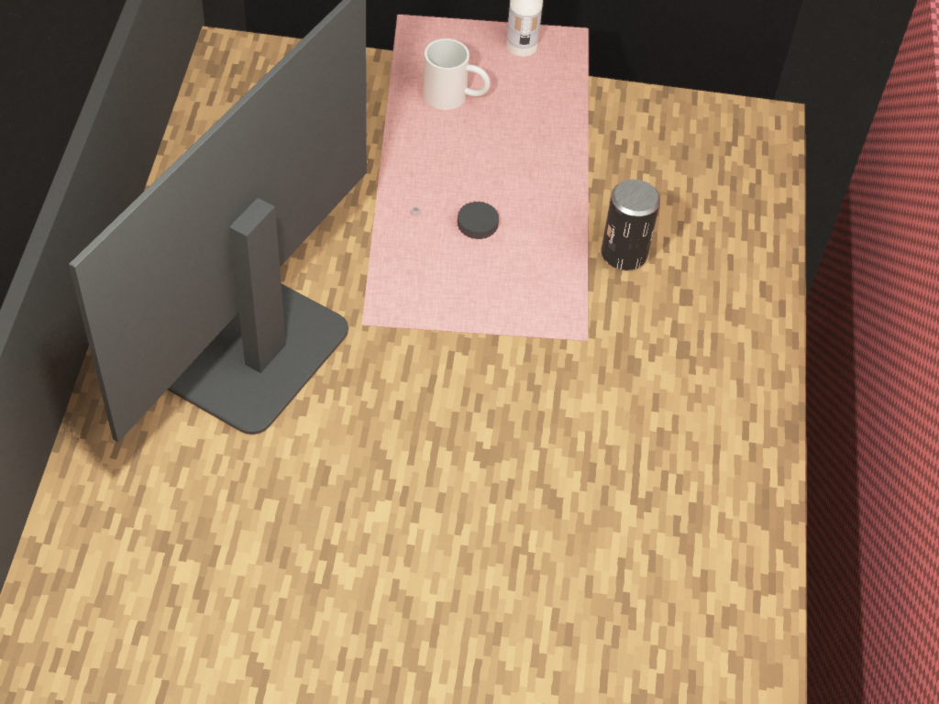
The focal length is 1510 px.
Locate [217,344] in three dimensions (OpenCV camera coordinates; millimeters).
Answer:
(-329, -10, 1971)

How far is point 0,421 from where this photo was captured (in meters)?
1.672

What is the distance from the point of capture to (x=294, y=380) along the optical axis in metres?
1.943

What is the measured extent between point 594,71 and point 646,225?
0.789m

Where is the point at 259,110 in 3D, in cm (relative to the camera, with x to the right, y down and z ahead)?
(-23.3, -26.9, 167.7)

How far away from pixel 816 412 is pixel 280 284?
39.87 inches

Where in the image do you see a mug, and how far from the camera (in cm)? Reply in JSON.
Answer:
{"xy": [449, 74], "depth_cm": 220.6}

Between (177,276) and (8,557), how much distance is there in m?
0.397

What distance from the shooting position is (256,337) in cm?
188.7

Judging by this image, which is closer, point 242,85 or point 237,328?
point 237,328

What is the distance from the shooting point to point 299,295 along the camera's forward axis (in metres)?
2.026

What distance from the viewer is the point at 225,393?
6.317 feet

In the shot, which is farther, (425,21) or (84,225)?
(425,21)

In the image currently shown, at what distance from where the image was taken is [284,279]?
205.5 centimetres

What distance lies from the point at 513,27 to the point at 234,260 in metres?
0.734

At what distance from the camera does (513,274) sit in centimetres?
207.9

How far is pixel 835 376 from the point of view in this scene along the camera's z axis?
2351 mm

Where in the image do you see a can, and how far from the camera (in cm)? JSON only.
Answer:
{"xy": [630, 225], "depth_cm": 201.4}

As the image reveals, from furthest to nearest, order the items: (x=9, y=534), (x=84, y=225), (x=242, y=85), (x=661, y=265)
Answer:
(x=242, y=85) > (x=661, y=265) > (x=84, y=225) > (x=9, y=534)
